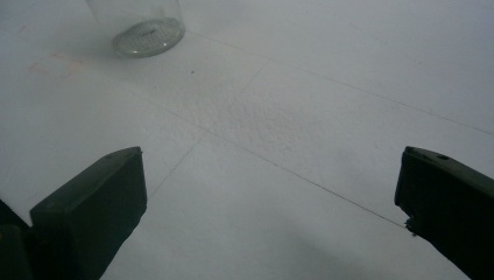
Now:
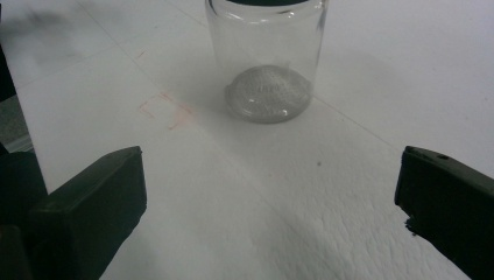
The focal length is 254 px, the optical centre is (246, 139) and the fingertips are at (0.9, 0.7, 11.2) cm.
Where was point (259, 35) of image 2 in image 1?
out of view
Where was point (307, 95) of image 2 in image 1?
[180, 31]
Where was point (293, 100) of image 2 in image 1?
[170, 36]
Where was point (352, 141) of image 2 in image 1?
[216, 53]
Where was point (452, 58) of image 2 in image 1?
out of view
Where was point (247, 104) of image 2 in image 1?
[132, 46]
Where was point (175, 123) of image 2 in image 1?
[68, 72]
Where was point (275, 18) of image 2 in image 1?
out of view
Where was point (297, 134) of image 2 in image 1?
[175, 57]
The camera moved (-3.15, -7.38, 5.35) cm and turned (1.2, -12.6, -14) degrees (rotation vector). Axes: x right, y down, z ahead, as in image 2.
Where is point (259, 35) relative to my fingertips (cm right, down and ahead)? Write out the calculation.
Match in image 1: out of view, so can't triangulate
Depth ≈ 15.4 cm
Right of the camera = (x − centre x) × depth / focal length = (259 − 246) × 15.4 / 254 = 0.8 cm
Down from the camera = (y − centre y) × depth / focal length = (35 − 139) × 15.4 / 254 = -6.3 cm
Offset = (right, down, depth) − fingertips = (0.8, -6.3, 15.4) − (0.9, 0.7, 11.2) = (-0.1, -7.0, 4.2) cm
Between the fingers? no
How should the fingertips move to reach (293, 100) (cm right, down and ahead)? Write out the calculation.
Match in image 1: (170, 36)
Lens distortion: small
With the camera's turn undone = (170, 36) rotated by (-1.2, 12.6, 14) degrees = (253, 37)
Parallax in y = 37 − 100 = -63 px
Pixels from centre = 37 − 139 = -102 px
Depth = (focal length × move down − pixels from centre × move ahead) / parallax = (254 × (-7.38) − (-102) × 5.35) / (-63) = (-1874.52 − (-545.7)) / (-63) = -1328.82 / (-63) = 21.1 cm
Right of the camera = (x − centre x) × depth / focal length = (293 − 246) × 21.1 / 254 = 3.9 cm
Down from the camera = (y − centre y) × depth / focal length = (100 − 139) × 21.1 / 254 = -3.2 cm
Offset = (right, down, depth) − fingertips = (3.9, -3.2, 21.1) − (0.9, 0.7, 11.2) = (3.0, -3.9, 9.9) cm
Between the fingers? no
